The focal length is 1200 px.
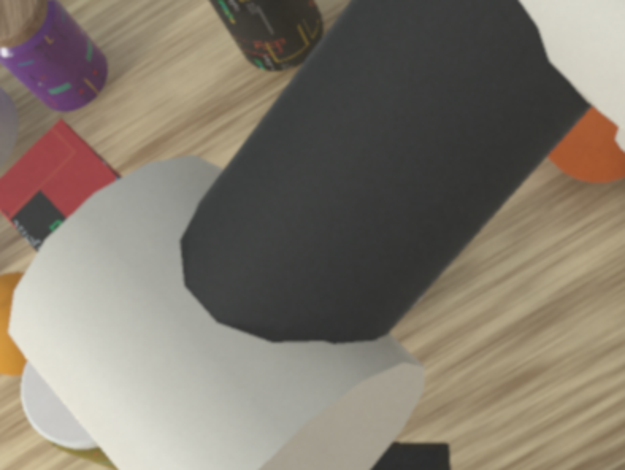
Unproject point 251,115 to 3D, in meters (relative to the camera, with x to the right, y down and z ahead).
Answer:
(-0.045, -0.089, 0.885)

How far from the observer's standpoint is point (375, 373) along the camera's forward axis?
319 millimetres

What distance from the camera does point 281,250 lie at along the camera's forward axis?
30.9 cm

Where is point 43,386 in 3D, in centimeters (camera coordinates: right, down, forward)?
(-16.3, 9.2, 72.3)

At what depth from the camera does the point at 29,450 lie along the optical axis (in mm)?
842

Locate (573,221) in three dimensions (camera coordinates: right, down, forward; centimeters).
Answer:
(17.4, -0.9, 80.1)

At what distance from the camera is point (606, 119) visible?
742mm

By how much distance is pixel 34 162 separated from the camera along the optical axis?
0.684 m

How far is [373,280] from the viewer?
0.311m

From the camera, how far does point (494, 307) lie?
79.5 centimetres

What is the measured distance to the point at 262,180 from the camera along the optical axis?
1.022 ft

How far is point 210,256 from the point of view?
0.321 metres
